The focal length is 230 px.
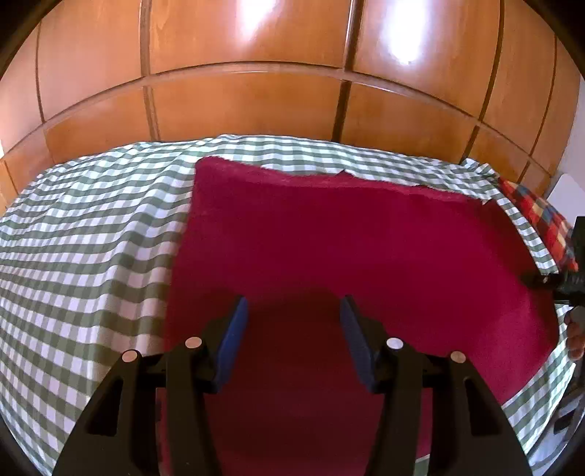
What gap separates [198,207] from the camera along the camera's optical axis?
17.7 cm

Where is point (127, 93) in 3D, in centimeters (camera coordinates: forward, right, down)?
(29.0, -33.9, -31.3)

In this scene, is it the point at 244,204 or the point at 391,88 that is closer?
the point at 244,204

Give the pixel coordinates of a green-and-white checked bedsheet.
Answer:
(91, 257)

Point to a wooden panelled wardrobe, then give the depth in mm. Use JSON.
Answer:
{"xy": [255, 102], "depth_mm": 369}

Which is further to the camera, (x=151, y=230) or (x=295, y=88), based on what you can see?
(x=295, y=88)

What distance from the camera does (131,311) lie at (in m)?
0.144

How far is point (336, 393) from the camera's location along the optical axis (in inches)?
4.40

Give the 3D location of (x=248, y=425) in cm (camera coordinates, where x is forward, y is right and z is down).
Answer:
(9.6, -2.4, 10.1)

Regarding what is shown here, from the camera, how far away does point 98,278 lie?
16.1 cm

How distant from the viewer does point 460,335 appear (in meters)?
0.131

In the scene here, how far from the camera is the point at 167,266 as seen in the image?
0.171 metres

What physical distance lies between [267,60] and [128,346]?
460mm

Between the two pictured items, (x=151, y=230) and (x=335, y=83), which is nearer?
(x=151, y=230)

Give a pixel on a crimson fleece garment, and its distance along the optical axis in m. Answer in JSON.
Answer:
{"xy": [347, 263], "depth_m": 0.165}

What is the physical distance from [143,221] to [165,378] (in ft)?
0.639

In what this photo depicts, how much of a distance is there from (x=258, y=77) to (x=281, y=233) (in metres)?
0.346

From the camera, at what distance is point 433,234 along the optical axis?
0.627ft

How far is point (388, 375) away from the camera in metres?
0.064

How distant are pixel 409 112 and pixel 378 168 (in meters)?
0.221
